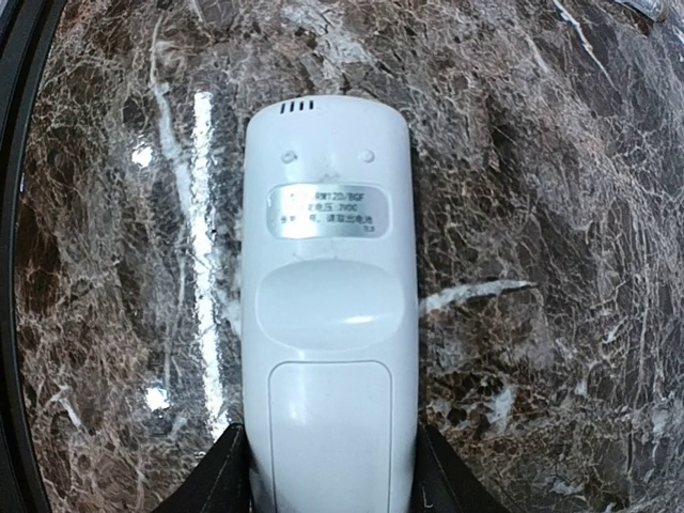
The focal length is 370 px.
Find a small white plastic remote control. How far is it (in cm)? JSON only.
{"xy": [331, 291], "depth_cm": 8.0}
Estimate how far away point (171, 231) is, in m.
0.10
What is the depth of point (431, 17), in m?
0.11
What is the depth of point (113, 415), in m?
0.10
